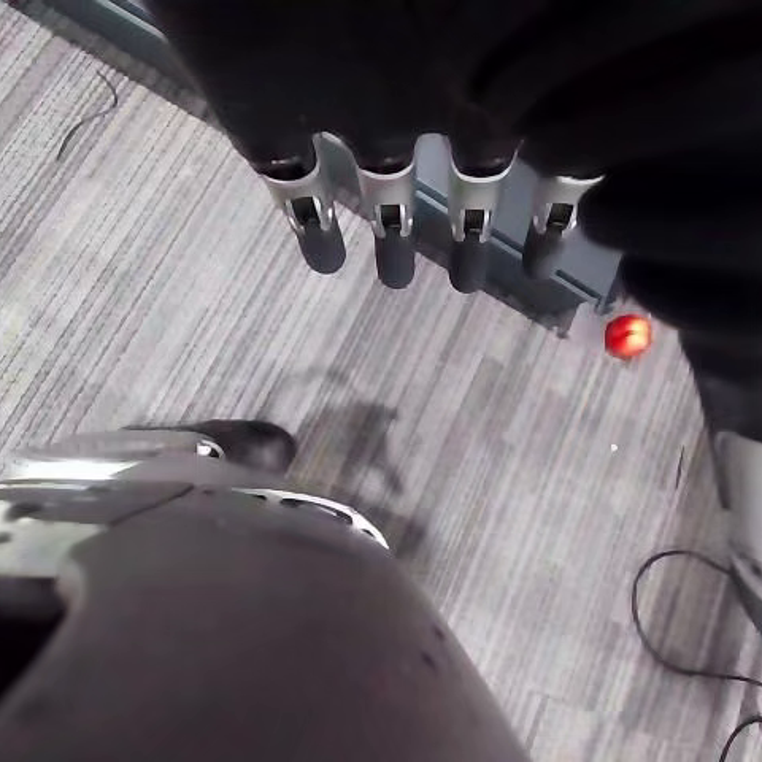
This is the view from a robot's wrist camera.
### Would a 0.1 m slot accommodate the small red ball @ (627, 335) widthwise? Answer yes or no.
Yes

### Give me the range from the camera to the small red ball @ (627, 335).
About 71.4 cm

